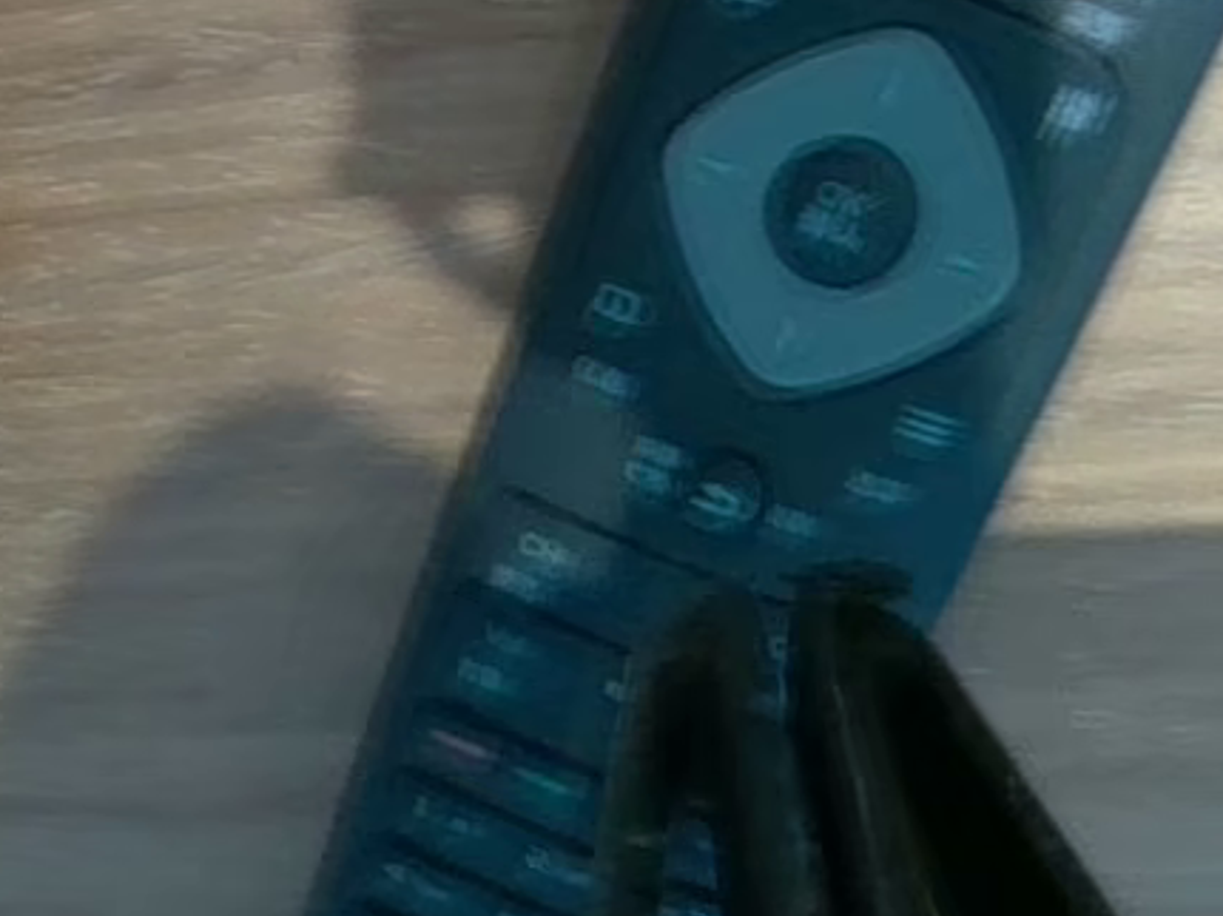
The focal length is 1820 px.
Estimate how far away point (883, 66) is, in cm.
16.2
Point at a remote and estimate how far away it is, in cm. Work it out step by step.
Location: (826, 206)
Endpoints: (549, 223), (1019, 446)
Apparent size = sqrt((1019 - 549)**2 + (446 - 223)**2) = 520 px
Real size ~ 5.0 cm
Distance from the camera = focal length * real size / apparent size = 1820 * 5.0 / 520 = 17.5 cm
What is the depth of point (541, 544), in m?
0.186
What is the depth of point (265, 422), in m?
0.212
